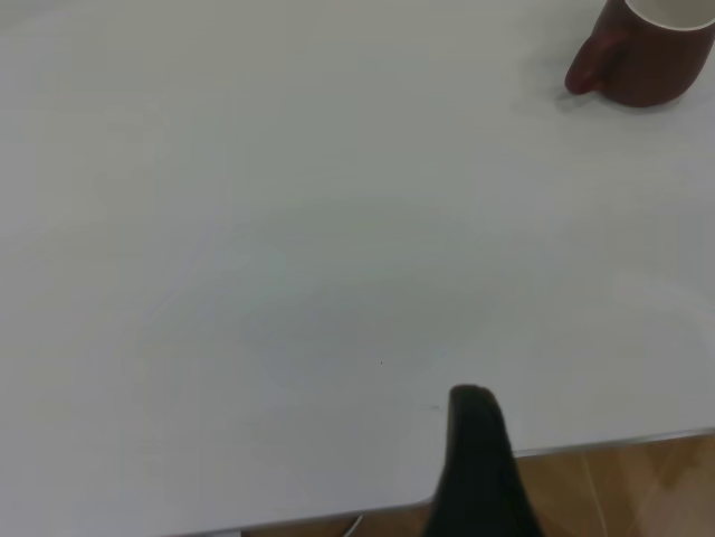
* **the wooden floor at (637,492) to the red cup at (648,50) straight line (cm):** 112.1
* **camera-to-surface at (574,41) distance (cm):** 62.4
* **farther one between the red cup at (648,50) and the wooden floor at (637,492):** wooden floor
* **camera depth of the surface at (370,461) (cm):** 46.7
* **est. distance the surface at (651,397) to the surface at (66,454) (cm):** 40.7
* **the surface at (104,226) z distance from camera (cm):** 54.9
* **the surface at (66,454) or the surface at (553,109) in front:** surface at (66,454)
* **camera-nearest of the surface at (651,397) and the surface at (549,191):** surface at (651,397)
